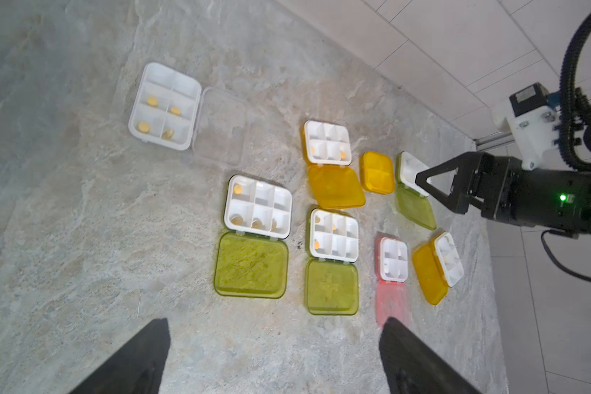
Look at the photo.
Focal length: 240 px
State whether the dark block at (529, 96) appears left or right of the gripper.
right
Give the along-axis distance from the fingertip plane to the dark block at (529, 96). Roughly is fine.
23 cm
From the hand camera, give the dark block at (529, 96)'s vertical offset from the gripper centerline. Roughly is fine.
up: 6 cm
